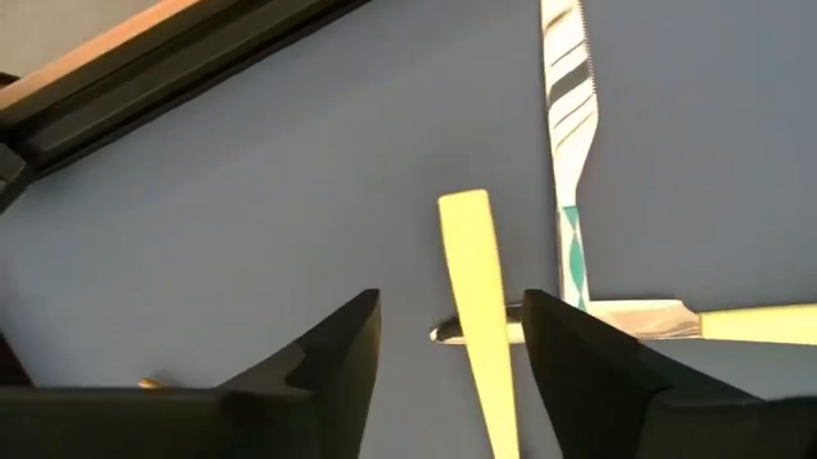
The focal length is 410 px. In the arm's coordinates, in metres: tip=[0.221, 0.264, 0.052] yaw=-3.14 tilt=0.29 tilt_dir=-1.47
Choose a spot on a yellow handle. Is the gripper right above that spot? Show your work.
Yellow handle: pixel (466, 222)
Going straight down, the gripper lands at: (442, 272)
Gap right in the picture ~ 0.009 m
Gap up in the picture ~ 0.021 m
Picture right, in the arm's axes = (cos(yaw), sin(yaw)) = (cos(-3.14), sin(-3.14)) = (-1.000, -0.002)
Picture up, in the arm's axes = (-sin(yaw), cos(yaw)) = (0.002, -1.000)
Move = gap right * picture right + gap up * picture up = 0.009 * (-1.000, -0.002) + 0.021 * (0.002, -1.000) = (-0.009, -0.021) m
Target = tip + move = (0.221, 0.264) + (-0.009, -0.021) = (0.212, 0.243) m
Distance to move = sqrt((-0.009)**2 + (-0.021)**2) = 0.023 m
Lined up (within 0.02 m)? 0.023 >= 0.02, so no
